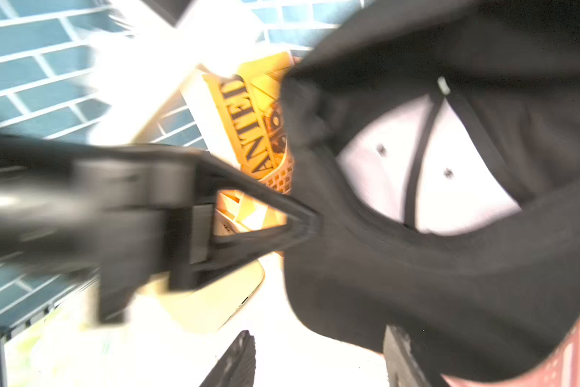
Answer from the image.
the brim at (453, 292) distance along gripper axis = 5.9 centimeters
left or right the brim at (453, 292) = right
